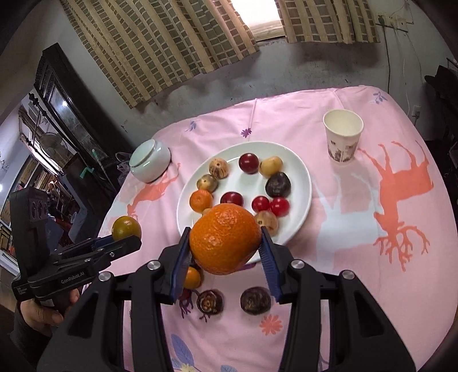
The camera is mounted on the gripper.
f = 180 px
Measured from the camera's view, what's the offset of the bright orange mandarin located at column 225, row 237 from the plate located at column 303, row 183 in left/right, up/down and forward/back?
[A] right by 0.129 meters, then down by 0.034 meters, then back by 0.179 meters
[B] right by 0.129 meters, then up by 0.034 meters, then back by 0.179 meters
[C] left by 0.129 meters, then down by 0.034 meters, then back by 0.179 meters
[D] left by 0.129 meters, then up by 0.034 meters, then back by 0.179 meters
C
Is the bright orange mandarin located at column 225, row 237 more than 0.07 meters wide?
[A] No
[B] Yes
A
